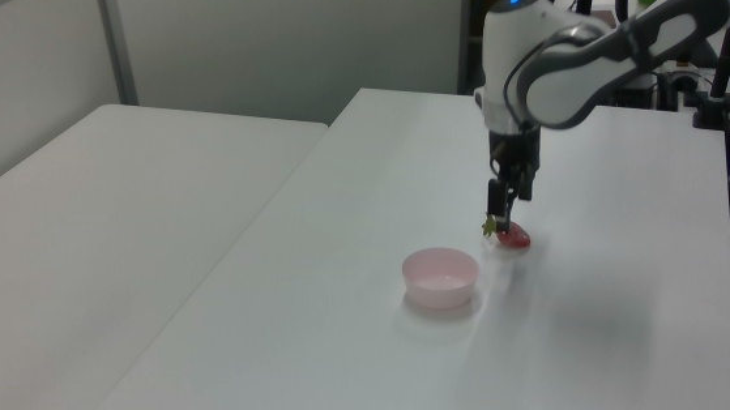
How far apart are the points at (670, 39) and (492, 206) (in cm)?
36.7
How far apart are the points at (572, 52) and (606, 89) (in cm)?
6.2
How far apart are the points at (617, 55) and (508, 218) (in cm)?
34.3
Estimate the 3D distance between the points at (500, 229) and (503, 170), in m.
0.098
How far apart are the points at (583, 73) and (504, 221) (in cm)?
31.1
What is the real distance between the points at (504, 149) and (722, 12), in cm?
35.5
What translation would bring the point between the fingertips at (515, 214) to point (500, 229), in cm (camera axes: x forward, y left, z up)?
-3.8, 3.2, -2.7
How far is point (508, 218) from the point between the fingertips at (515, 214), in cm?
5.7
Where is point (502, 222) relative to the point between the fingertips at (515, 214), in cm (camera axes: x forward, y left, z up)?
-4.8, 3.3, -1.8
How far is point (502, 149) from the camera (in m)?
1.180
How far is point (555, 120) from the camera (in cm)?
101.0
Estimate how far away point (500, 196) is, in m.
1.193
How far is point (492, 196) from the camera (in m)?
1.200
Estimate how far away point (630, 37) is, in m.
0.924
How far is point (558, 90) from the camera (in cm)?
98.2
